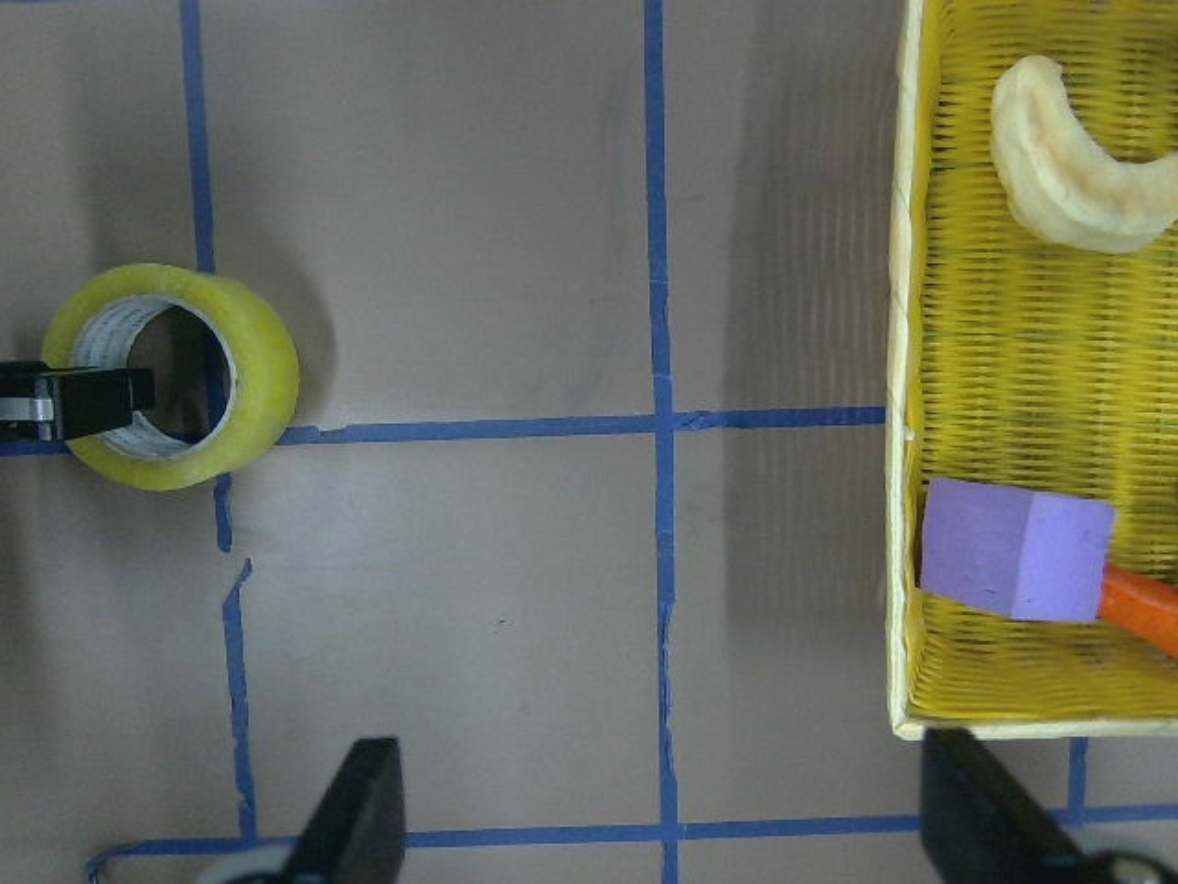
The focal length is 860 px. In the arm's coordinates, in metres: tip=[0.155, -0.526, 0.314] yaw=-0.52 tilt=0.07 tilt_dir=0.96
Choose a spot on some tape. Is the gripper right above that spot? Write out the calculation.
Tape: at (96, 330)
Going straight down, the gripper lands at: (613, 520)
Gap right in the picture ≈ -0.252 m
Gap up in the picture ≈ 0.107 m
Picture right, in the arm's axes = (cos(yaw), sin(yaw)) = (cos(-0.52), sin(-0.52)) = (0.868, -0.497)
Picture up, in the arm's axes = (-sin(yaw), cos(yaw)) = (0.497, 0.868)
Move = gap right * picture right + gap up * picture up = -0.252 * (0.868, -0.497) + 0.107 * (0.497, 0.868) = (-0.166, 0.218) m
Goal = tip + move = (0.155, -0.526) + (-0.166, 0.218) = (-0.011, -0.308) m
Length of the move = sqrt((-0.166)^2 + 0.218^2) = 0.274 m
Lined up (within 0.02 m)? 0.274 >= 0.02, so no
